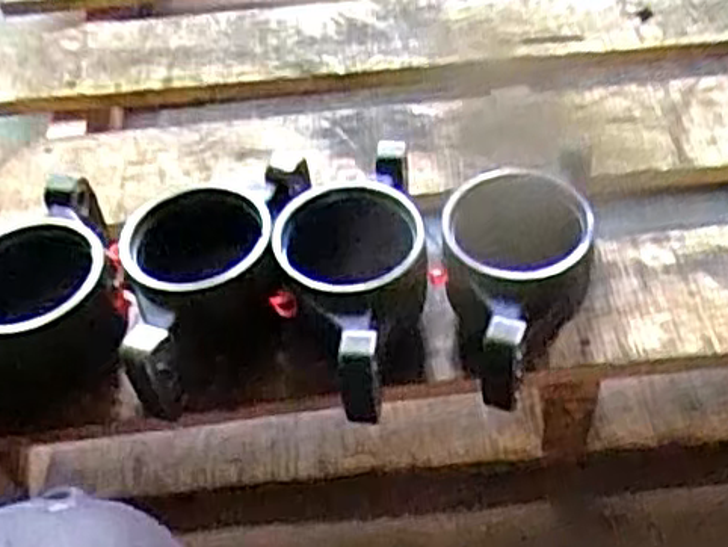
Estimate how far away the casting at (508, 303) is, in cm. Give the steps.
Edge pixels: (511, 167), (511, 410)
True size ≈ 19.4 cm
Size in the image = 410 − 167 = 243 px
Focal length ≈ 930 px
Distance = focal length × true size / size in the image = 930 × 19.4 / 243 = 74.2 cm
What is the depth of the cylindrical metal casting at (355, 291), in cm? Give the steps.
Edge pixels: (319, 186), (376, 423)
True size ≈ 19.6 cm
Size in the image = √((376 − 319)² + (423 − 186)²) = 244 px
Distance = focal length × true size / size in the image = 930 × 19.6 / 244 = 74.7 cm
